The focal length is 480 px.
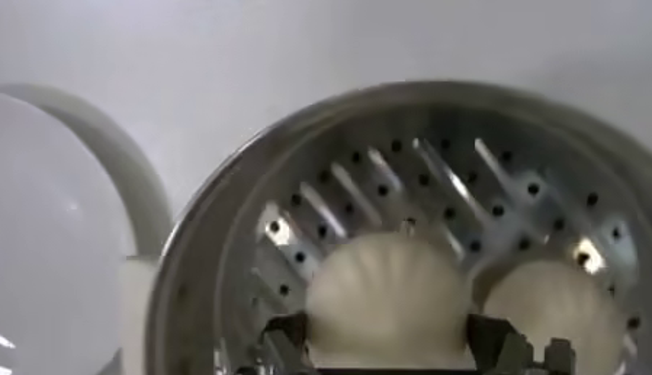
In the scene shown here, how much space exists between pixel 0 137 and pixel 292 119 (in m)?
0.42

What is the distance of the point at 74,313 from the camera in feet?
1.70

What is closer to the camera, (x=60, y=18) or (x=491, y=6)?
(x=491, y=6)

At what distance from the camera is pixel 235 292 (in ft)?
0.99

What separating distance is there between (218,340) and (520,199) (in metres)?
0.20

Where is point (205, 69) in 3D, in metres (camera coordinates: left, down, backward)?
(0.110, -0.108, -0.453)

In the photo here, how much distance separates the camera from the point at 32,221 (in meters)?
0.52

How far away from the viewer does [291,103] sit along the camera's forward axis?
1.443 ft

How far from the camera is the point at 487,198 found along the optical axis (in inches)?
10.66

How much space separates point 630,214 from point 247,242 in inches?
8.80

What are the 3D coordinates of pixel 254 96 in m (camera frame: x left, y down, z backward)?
(0.064, -0.082, -0.446)

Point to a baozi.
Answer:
(386, 292)

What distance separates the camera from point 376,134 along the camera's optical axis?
0.28m

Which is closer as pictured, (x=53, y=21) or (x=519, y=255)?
(x=519, y=255)

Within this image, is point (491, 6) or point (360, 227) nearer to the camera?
point (360, 227)

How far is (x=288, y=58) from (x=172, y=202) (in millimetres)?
180

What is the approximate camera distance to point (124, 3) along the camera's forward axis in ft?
1.52

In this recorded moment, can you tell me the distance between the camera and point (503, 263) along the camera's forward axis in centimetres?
27.3
